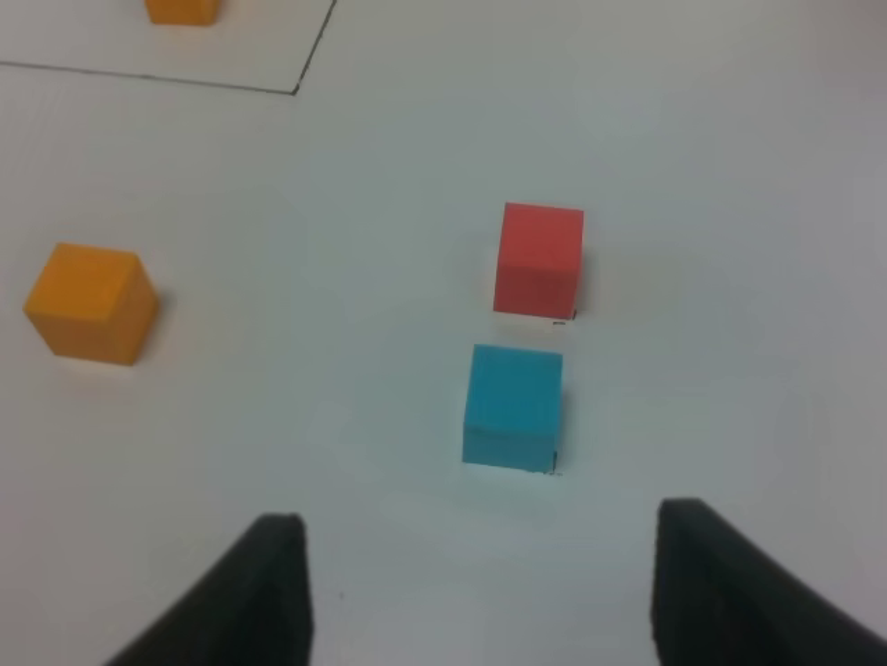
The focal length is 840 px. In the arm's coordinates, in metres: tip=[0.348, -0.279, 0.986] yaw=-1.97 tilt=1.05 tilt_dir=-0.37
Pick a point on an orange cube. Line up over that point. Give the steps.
Orange cube: at (89, 301)
Where the gripper would land: below the image
Gap right in the image ≈ -0.168 m
Gap up in the image ≈ 0.205 m
Image right, in the arm's axes = (cos(yaw), sin(yaw)) = (cos(-1.97), sin(-1.97)) = (-0.389, -0.921)
Image up, in the arm's axes = (-sin(yaw), cos(yaw)) = (0.921, -0.389)
Move = gap right × image right + gap up × image up = -0.168 × (-0.389, -0.921) + 0.205 × (0.921, -0.389) = (0.254, 0.075) m
New position = tip + move = (0.348, -0.279) + (0.254, 0.075) = (0.602, -0.204) m
Distance to move = √(0.254² + 0.075²) = 0.265 m
Already lined up (within 0.02 m)? 0.265 ≥ 0.02, so no
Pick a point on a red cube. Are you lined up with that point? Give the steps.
Red cube: at (541, 257)
Where the gripper would land: below the image
Gap right in the image ≈ 0.044 m
Gap up in the image ≈ 0.229 m
Image right, in the arm's axes = (cos(yaw), sin(yaw)) = (cos(-1.97), sin(-1.97)) = (-0.389, -0.921)
Image up, in the arm's axes = (-sin(yaw), cos(yaw)) = (0.921, -0.389)
Move = gap right × image right + gap up × image up = 0.044 × (-0.389, -0.921) + 0.229 × (0.921, -0.389) = (0.194, -0.130) m
New position = tip + move = (0.348, -0.279) + (0.194, -0.130) = (0.542, -0.409) m
Distance to move = √(0.194² + (-0.130)²) = 0.234 m
Lined up (within 0.02 m)? 0.234 ≥ 0.02, so no
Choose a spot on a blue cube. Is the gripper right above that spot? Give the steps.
Blue cube: at (514, 405)
Where the gripper would land: below the image
Gap right in the image ≈ 0.027 m
Gap up in the image ≈ 0.150 m
Image right, in the arm's axes = (cos(yaw), sin(yaw)) = (cos(-1.97), sin(-1.97)) = (-0.389, -0.921)
Image up, in the arm's axes = (-sin(yaw), cos(yaw)) = (0.921, -0.389)
Move = gap right × image right + gap up × image up = 0.027 × (-0.389, -0.921) + 0.150 × (0.921, -0.389) = (0.128, -0.083) m
New position = tip + move = (0.348, -0.279) + (0.128, -0.083) = (0.476, -0.362) m
Distance to move = √(0.128² + (-0.083)²) = 0.153 m
Lined up (within 0.02 m)? 0.153 ≥ 0.02, so no
